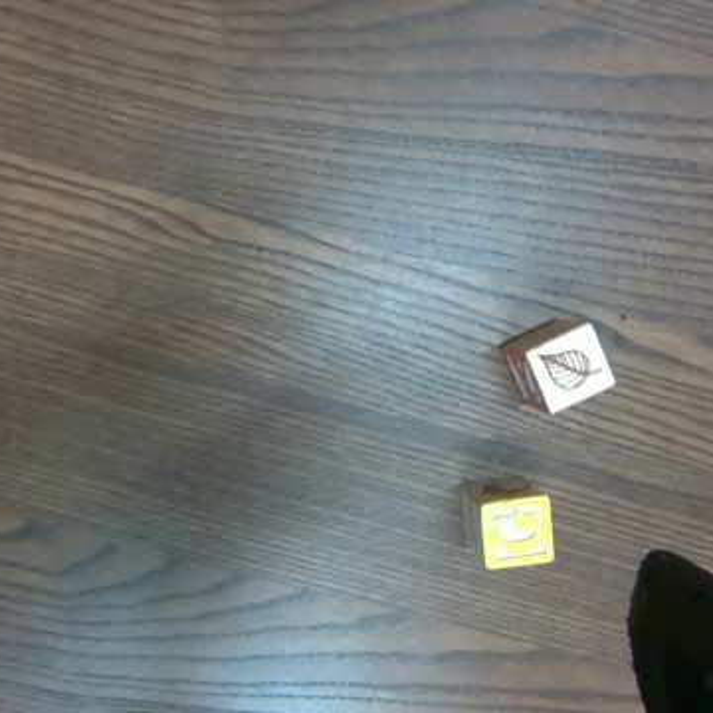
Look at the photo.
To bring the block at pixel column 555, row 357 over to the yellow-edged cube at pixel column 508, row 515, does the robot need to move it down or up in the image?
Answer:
down
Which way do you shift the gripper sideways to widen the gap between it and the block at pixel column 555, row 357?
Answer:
left
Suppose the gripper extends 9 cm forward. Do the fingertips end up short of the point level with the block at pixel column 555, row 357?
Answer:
yes
